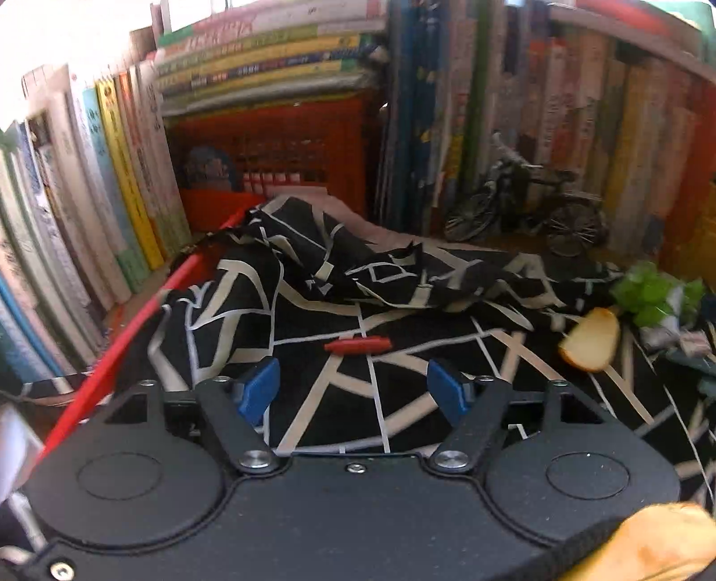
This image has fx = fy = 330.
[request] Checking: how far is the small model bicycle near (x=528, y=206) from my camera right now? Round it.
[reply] The depth is 0.29 meters.
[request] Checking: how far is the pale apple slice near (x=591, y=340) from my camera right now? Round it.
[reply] The depth is 0.20 meters.
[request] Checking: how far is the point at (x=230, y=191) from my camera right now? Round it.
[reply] The depth is 0.34 meters.
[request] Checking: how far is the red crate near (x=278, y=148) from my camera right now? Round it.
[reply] The depth is 0.29 meters.
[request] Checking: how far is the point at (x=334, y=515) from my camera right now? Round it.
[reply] The depth is 0.05 meters.
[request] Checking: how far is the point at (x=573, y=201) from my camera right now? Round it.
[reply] The depth is 0.26 meters.
